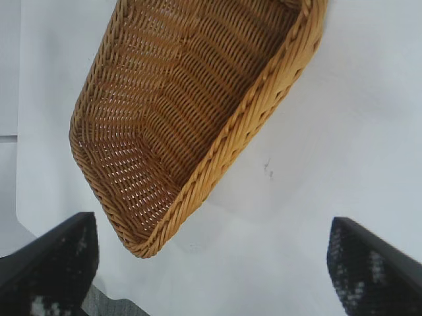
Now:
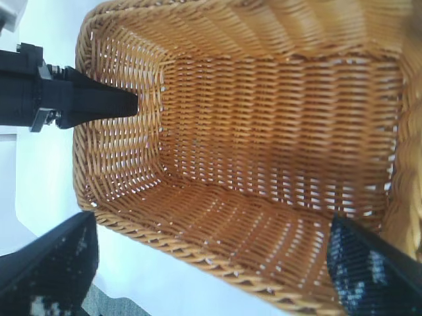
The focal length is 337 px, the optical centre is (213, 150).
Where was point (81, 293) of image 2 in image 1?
on the gripper
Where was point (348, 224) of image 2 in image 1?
on the gripper
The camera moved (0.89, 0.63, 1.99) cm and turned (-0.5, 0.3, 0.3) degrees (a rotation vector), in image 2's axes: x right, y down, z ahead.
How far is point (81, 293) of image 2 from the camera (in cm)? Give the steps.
Match in image 1: it moves with the camera, so can't triangulate
Estimated depth ≈ 10.8 cm
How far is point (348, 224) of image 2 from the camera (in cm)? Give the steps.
Match in image 1: it moves with the camera, so can't triangulate
Estimated depth ≈ 11.0 cm
